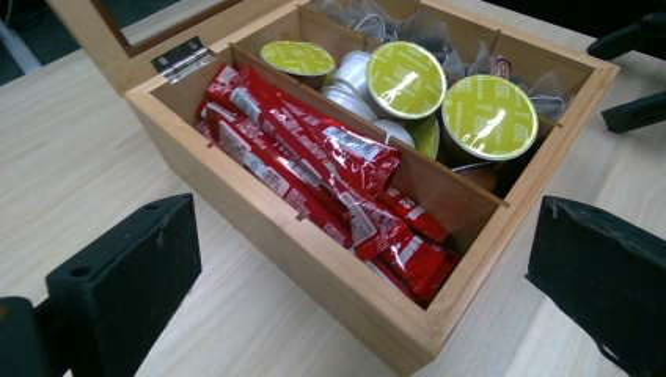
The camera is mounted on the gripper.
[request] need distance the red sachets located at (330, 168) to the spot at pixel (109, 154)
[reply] Around 8.8in
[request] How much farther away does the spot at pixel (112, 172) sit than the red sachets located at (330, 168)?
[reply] Around 4.2in
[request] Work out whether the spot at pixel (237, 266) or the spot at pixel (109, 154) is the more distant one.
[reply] The spot at pixel (109, 154)
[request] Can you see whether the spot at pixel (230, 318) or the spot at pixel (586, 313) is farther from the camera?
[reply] The spot at pixel (230, 318)
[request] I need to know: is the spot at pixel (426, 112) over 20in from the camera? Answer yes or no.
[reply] No
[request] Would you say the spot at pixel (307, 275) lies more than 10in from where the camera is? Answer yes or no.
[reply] No
